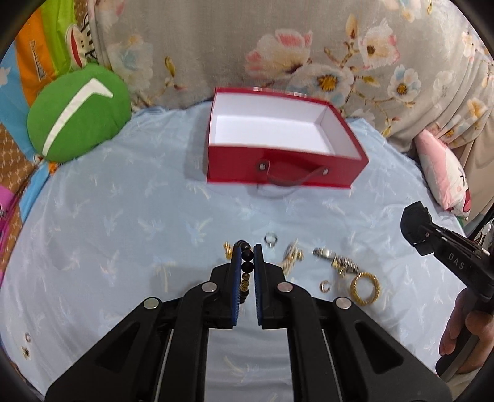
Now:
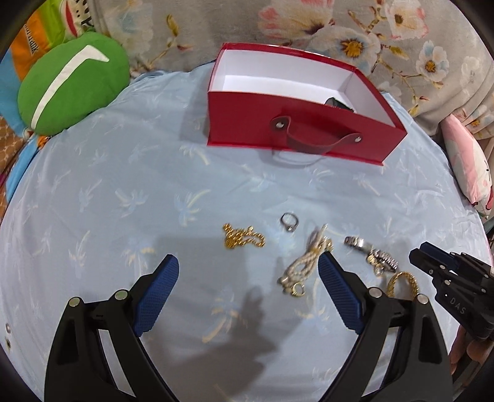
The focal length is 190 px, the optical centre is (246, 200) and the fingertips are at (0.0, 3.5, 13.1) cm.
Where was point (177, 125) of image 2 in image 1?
[180, 163]
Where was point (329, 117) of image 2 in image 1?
[301, 157]
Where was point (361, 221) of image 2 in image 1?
[328, 236]
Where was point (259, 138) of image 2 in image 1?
[247, 176]
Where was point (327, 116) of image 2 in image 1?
[299, 157]
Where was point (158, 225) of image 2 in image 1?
[176, 246]
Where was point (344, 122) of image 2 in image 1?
[313, 160]
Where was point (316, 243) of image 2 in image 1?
[290, 253]
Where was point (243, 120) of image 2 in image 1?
[234, 164]
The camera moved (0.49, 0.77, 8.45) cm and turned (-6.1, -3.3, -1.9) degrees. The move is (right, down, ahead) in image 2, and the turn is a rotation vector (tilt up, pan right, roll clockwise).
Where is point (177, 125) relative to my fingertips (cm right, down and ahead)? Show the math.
Match in image 1: (180, 163)
Lens distortion: too large to triangulate
Depth ≈ 29.4 cm
Right of the camera ≈ -11.9 cm
Down from the camera ≈ -13.0 cm
From the fingertips = (right, down, depth) - fingertips = (-11.9, -13.0, 29.4) - (0.0, 3.5, 13.1) = (-11.9, -16.5, 16.3) cm
If I closed now, would that point be between the fingertips? no
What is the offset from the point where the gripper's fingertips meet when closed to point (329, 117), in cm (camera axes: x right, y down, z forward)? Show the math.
Match in image 1: (301, 157)
Lens distortion: too large to triangulate
Depth ≈ 22.1 cm
Right of the camera ≈ 11.2 cm
Down from the camera ≈ -11.2 cm
From the fingertips = (right, down, depth) - fingertips = (11.2, -11.2, 22.1) - (0.0, 3.5, 13.1) = (11.2, -14.7, 9.0) cm
If I closed now, would that point be between the fingertips? no
